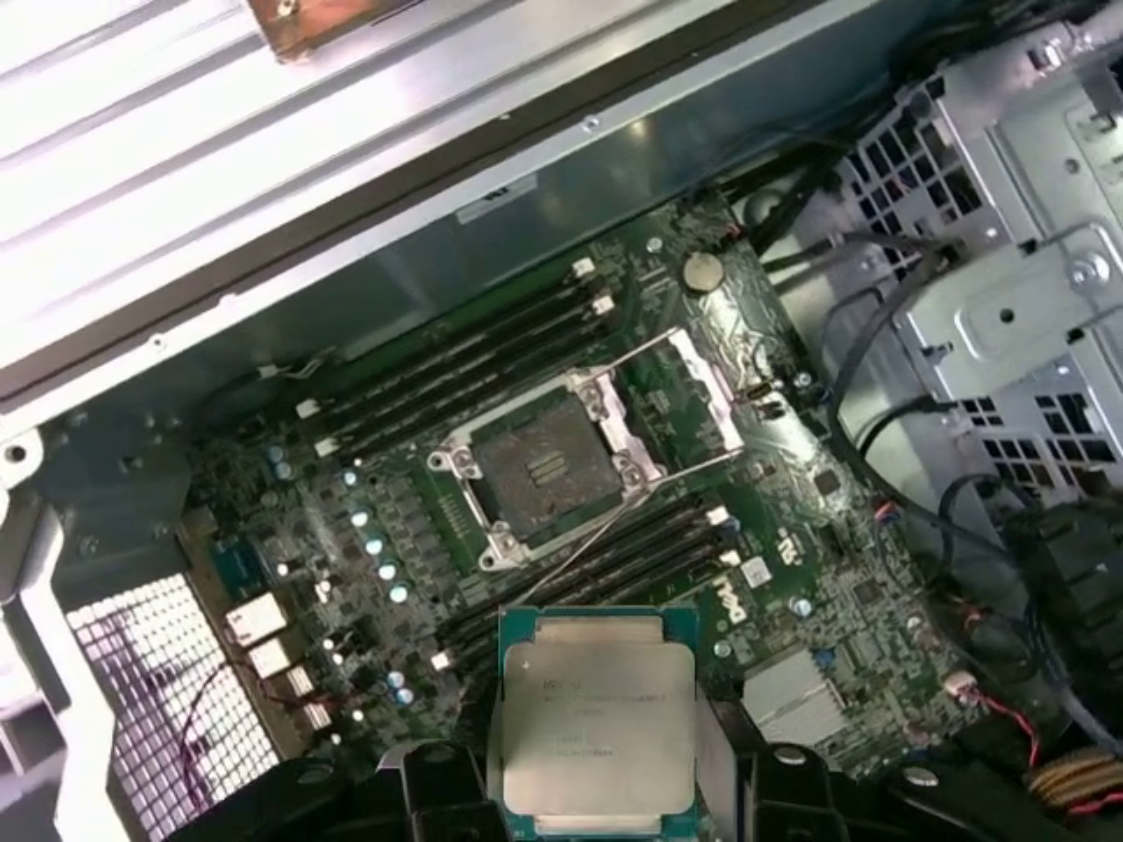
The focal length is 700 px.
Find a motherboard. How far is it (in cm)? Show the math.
Location: (599, 437)
Endpoints: (282, 706), (833, 460)
Apparent size = sqrt((833 - 282)^2 + (706 - 460)^2) = 603 px
Real size: about 29.5 cm
Depth = focal length * real size / apparent size = 700 * 29.5 / 603 = 34.2 cm
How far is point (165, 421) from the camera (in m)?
0.285
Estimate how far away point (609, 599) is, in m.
0.344
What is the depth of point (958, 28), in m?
0.274
